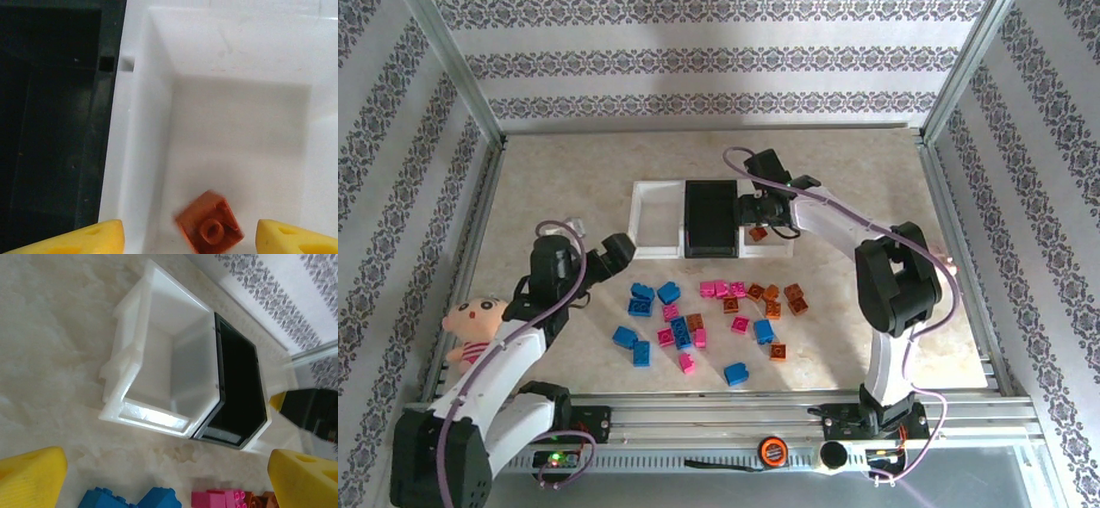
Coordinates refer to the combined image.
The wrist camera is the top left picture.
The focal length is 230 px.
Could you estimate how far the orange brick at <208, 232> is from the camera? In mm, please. 146 mm
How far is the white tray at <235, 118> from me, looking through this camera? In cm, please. 16.7 cm
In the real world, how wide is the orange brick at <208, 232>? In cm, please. 3.4 cm
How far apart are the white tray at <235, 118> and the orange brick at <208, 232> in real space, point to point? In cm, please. 8.0 cm
